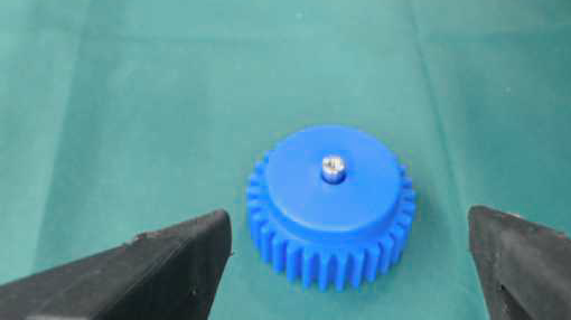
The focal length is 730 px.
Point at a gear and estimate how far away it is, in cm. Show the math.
Location: (329, 196)
Opposite edges: (246, 208), (414, 208)
Apparent size = 414 - 246 = 168 px
Real size ≈ 8.9 cm
Distance from the camera = focal length × real size / apparent size = 730 × 8.9 / 168 = 38.7 cm
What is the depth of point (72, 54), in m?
0.476
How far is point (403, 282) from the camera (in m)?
0.390
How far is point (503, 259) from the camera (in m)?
0.128
